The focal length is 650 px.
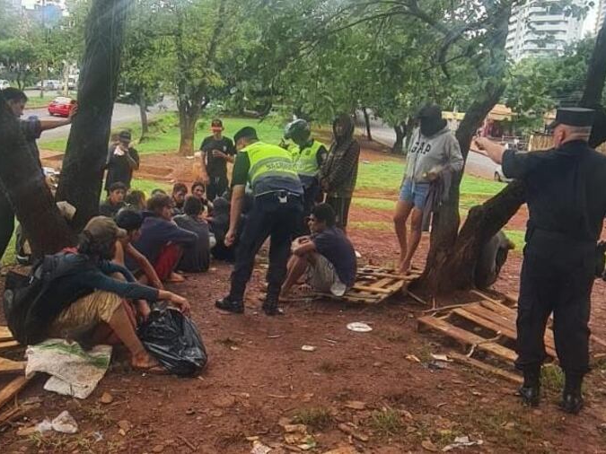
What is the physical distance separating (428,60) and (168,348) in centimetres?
382

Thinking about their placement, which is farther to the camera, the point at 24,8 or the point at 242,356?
the point at 24,8

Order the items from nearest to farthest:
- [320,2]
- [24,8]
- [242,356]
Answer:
[242,356] < [320,2] < [24,8]

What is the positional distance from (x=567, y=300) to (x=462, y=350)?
1.29 meters

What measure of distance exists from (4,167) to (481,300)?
435 cm

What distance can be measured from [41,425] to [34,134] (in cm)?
296

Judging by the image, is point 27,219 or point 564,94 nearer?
point 27,219

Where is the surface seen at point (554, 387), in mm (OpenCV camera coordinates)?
(1698, 1082, 4401)

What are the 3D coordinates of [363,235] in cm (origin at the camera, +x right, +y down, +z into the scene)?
(98, 14, 1067)

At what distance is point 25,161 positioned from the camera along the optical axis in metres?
5.09

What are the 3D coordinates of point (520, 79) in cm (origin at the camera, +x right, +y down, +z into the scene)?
(172, -117, 517)

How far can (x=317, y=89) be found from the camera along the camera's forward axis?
6351 mm

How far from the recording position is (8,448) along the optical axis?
338cm

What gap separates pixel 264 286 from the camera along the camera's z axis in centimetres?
662

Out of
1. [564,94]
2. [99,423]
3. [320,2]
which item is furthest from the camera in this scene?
[564,94]

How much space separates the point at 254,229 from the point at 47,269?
6.04 feet

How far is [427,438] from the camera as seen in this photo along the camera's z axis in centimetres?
362

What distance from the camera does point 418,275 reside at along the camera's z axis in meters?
6.70

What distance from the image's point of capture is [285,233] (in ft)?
18.2

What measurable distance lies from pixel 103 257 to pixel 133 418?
103 cm

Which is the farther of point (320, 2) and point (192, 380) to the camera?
point (320, 2)

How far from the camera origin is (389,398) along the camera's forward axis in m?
4.09

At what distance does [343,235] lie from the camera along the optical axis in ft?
19.9
